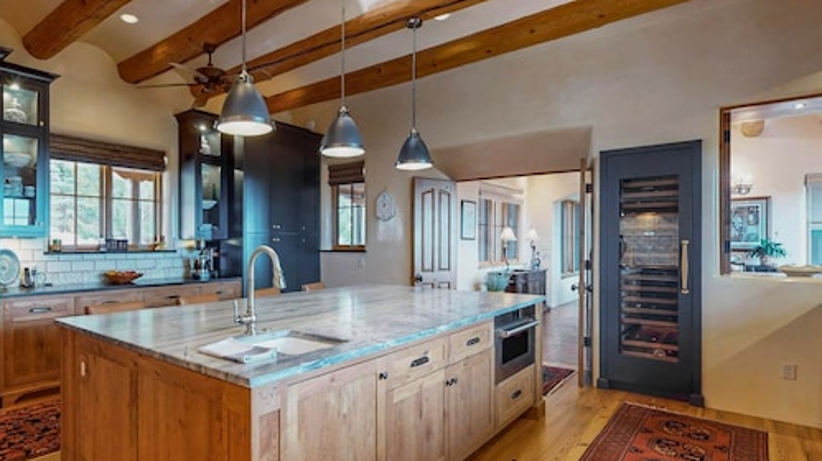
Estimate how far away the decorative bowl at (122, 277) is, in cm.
459.4
